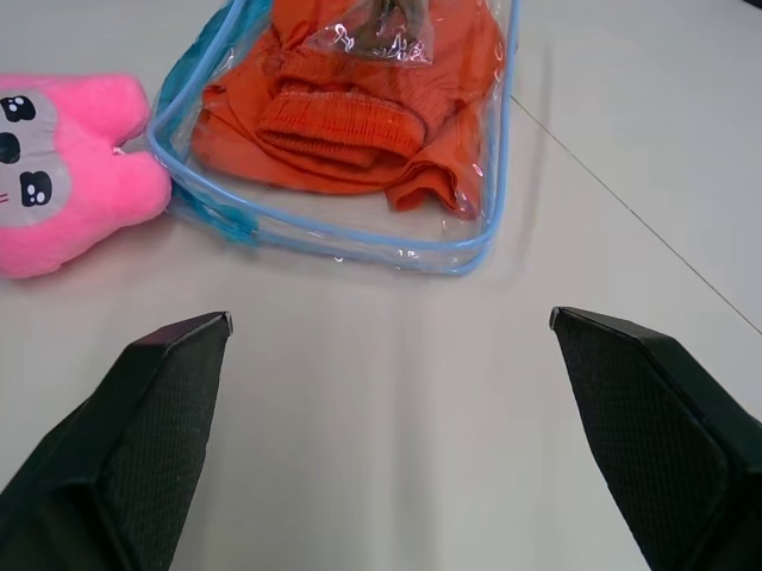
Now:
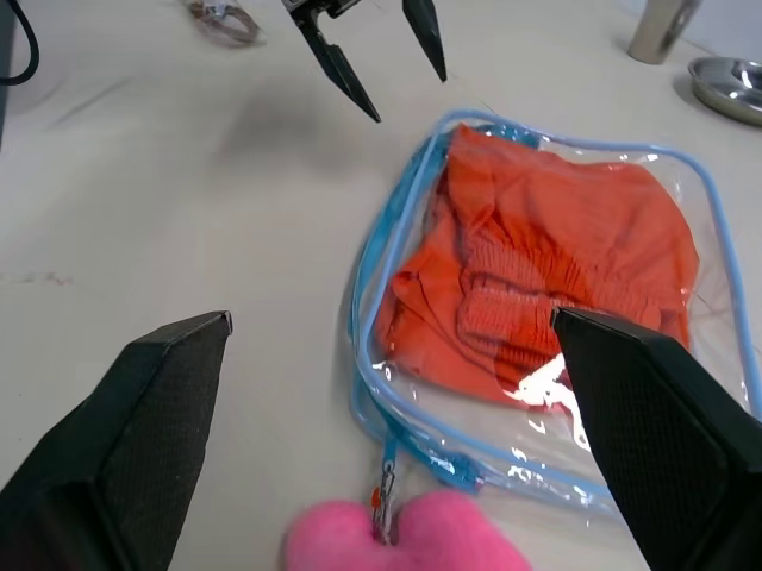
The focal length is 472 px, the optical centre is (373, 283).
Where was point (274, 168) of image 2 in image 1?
[116, 15]
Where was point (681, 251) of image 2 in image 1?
[479, 44]
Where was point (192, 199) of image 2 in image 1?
[32, 49]
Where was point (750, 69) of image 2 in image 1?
out of view
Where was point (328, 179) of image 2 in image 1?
[170, 20]
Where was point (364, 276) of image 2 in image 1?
[178, 92]
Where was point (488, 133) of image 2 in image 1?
out of view
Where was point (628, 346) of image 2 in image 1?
on the gripper
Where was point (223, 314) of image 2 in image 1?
on the gripper
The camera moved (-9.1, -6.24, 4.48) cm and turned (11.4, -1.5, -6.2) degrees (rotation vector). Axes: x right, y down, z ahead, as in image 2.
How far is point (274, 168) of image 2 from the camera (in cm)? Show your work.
Match in image 1: (116, 15)
Lens distortion: small
Without the rotation = (116, 15) rotated by (-11.4, 1.5, 6.2) degrees = (176, 108)
Parallax in x = 176 - 274 = -98 px
Pixels from centre = 176 - 373 = -197 px
Depth = (focal length × move right - pixels from centre × move ahead) / parallax = (472 × (-9.1) - (-197) × 4.48) / (-98) = (-4295.2 - (-882.56)) / (-98) = -3412.64 / (-98) = 34.8 cm
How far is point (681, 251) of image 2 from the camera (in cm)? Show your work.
Match in image 1: (479, 44)
Lens distortion: small
Without the rotation = (479, 44) rotated by (-11.4, 1.5, 6.2) degrees = (503, 163)
Parallax in x = 503 - 681 = -178 px
Pixels from centre = 503 - 373 = 130 px
Depth = (focal length × move right - pixels from centre × move ahead) / parallax = (472 × (-9.1) - 130 × 4.48) / (-178) = (-4295.2 - 582.4) / (-178) = -4877.6 / (-178) = 27.4 cm
